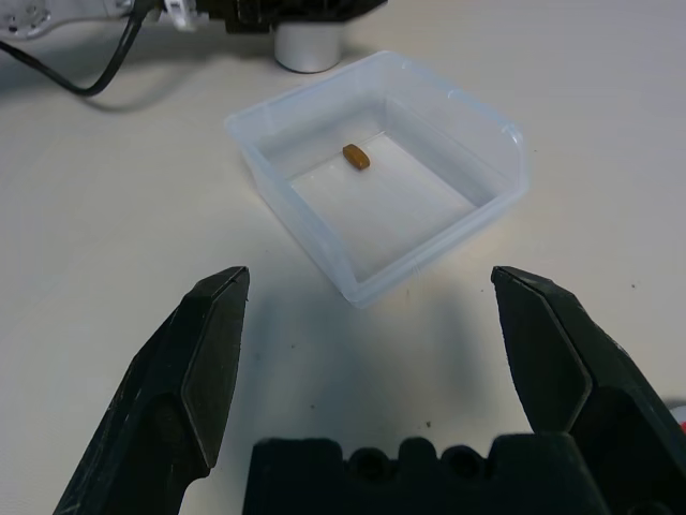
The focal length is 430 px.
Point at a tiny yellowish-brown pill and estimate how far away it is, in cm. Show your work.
Pixel: (355, 157)
Edge pixels: (345, 146), (367, 168)
Size in pixels = √((367 - 345)² + (168 - 146)²) = 31 px
Physical size ≈ 1.7 cm
Distance from the camera = focal length × physical size / size in pixels = 430 × 1.7 / 31 = 23.6 cm
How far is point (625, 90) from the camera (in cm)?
26.3
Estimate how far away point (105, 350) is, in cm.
17.8
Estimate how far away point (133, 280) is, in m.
0.199
